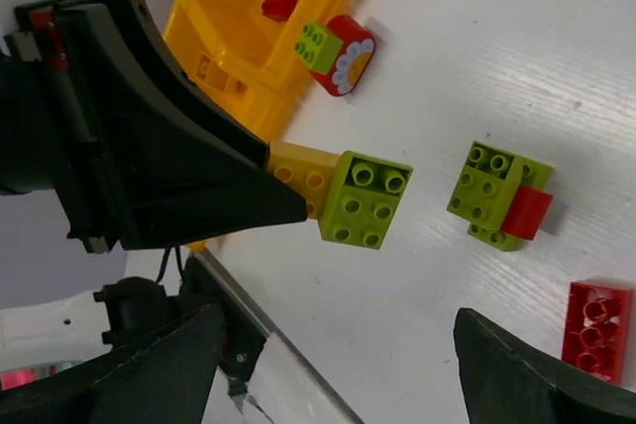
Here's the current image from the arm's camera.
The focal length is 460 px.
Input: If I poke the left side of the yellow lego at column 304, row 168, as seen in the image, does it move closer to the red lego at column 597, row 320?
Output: yes
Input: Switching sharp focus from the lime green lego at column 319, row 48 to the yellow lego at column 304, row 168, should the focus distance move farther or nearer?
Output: nearer
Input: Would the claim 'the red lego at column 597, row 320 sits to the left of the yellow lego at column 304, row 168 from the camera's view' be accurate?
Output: no
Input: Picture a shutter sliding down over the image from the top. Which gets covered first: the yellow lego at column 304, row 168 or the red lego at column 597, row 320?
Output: the yellow lego
